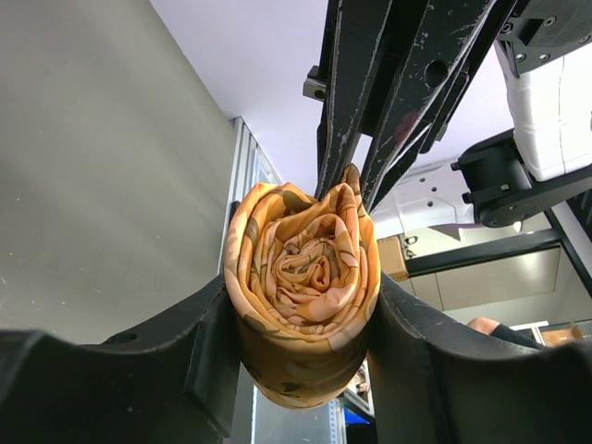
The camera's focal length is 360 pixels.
[request] camera to the spot at (269,280) distance pls
[reply] about 0.110m
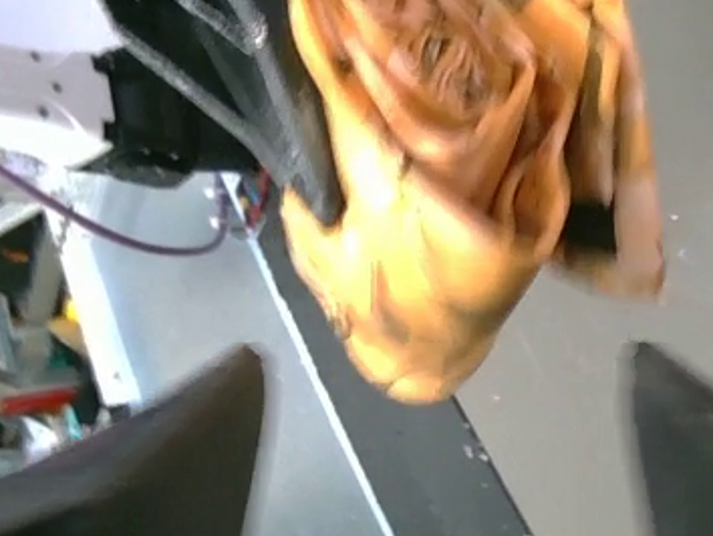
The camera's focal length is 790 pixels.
[request] camera to the spot at (357,512) distance pls
[reply] about 0.577m
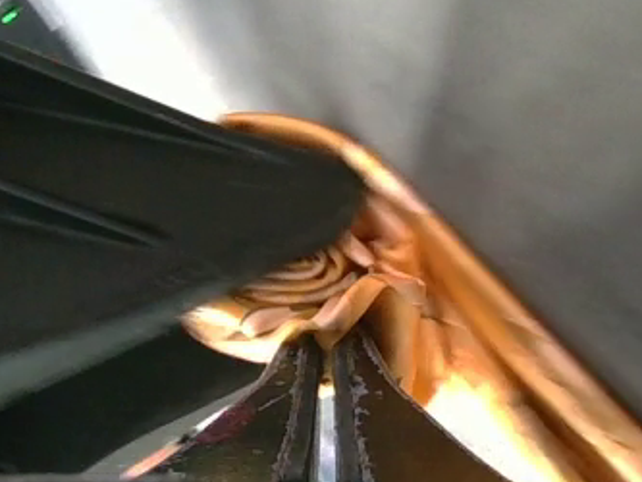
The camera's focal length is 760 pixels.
[request] camera to the spot at (187,359) distance pls
[reply] about 0.168m
